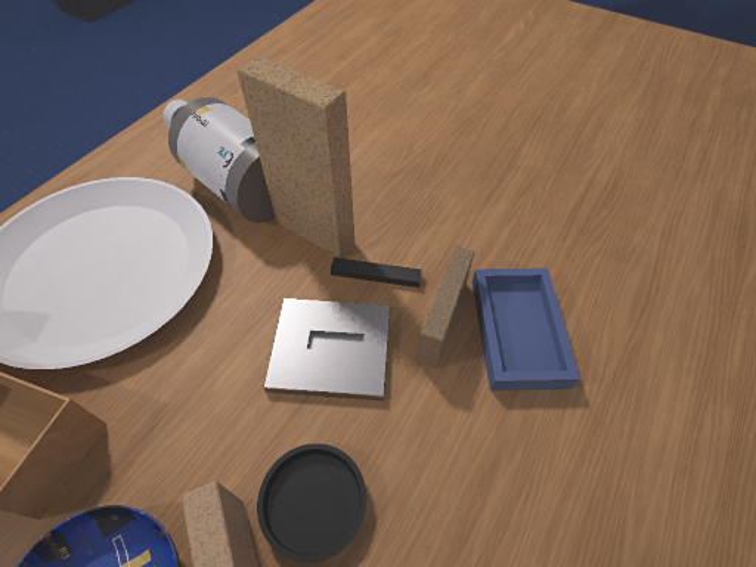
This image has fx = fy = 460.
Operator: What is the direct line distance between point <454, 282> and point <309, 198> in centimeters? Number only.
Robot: 12.4
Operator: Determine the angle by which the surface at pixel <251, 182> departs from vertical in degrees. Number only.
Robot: 0
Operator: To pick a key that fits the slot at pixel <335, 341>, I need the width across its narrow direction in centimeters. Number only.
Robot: 1.5
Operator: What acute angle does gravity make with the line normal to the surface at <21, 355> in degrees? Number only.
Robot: 32
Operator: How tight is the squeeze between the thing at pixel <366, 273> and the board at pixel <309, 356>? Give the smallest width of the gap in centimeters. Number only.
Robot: 2.5
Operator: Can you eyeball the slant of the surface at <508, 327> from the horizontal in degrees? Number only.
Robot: 0
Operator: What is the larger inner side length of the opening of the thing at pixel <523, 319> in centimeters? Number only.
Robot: 7.8
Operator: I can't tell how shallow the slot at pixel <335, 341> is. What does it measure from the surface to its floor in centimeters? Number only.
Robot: 0.5
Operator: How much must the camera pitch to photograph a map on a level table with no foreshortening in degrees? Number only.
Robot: 35
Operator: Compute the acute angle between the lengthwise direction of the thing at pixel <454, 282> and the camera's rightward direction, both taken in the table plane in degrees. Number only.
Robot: 68
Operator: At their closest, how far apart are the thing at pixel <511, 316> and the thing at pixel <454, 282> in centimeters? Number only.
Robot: 0.5
